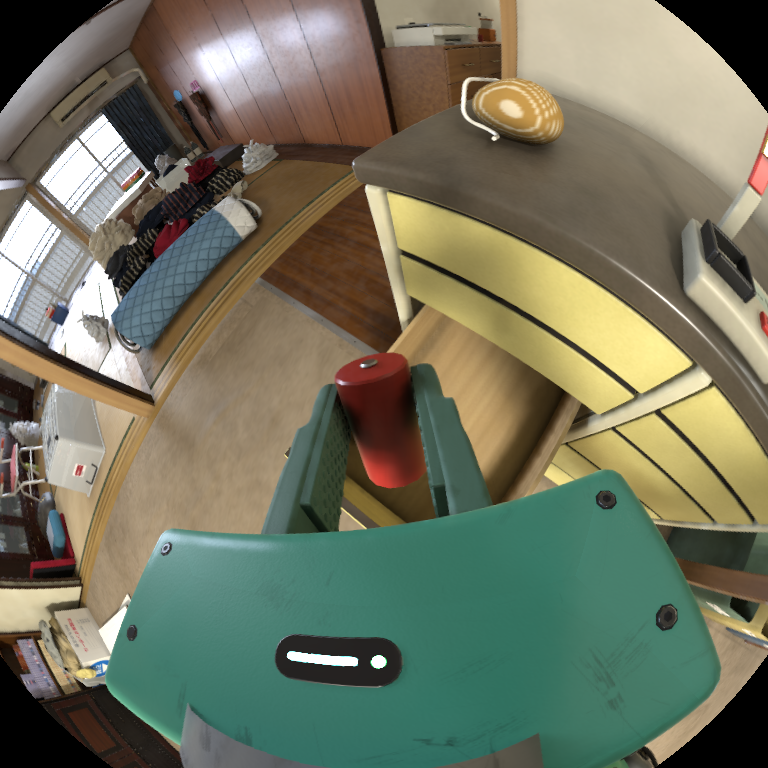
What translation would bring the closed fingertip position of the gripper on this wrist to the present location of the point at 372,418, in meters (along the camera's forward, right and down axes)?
(-0.032, -0.003, 0.016)

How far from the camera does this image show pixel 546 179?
0.516 ft

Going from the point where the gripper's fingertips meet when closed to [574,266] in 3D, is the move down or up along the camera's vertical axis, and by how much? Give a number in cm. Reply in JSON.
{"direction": "up", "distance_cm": 8.3}

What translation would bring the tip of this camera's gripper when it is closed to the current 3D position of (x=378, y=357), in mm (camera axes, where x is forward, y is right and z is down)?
(-17, 0, -11)

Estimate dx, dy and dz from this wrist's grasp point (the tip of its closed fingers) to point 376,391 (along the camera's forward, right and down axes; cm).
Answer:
(-3.8, -0.1, 0.4)

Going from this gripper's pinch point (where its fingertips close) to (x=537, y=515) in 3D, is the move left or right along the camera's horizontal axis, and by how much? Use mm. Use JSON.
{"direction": "right", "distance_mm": 28}

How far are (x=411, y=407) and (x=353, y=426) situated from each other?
0.027 meters

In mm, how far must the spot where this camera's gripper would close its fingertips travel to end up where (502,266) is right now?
164

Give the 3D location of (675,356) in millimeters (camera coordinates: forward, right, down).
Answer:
(137, 228, -22)

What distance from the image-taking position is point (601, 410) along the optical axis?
10.73 inches

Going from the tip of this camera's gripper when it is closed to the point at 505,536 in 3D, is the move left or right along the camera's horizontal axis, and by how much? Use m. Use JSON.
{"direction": "right", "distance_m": 0.021}

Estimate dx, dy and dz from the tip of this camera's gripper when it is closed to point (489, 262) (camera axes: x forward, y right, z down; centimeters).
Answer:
(8.0, 9.7, -10.7)

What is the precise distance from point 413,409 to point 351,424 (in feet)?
0.092

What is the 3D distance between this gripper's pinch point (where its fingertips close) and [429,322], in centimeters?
33.2

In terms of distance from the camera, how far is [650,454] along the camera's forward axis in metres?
0.245

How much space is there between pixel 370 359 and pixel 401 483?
0.196 ft

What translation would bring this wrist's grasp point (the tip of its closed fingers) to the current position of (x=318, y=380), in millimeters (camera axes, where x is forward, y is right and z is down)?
(798, -220, -10)

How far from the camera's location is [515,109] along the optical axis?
13.6cm

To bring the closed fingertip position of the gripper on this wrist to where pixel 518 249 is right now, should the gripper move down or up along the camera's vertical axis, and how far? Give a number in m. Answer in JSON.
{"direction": "up", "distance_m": 0.105}

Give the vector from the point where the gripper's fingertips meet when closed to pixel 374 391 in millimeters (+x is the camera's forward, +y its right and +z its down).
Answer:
(-38, -2, 4)
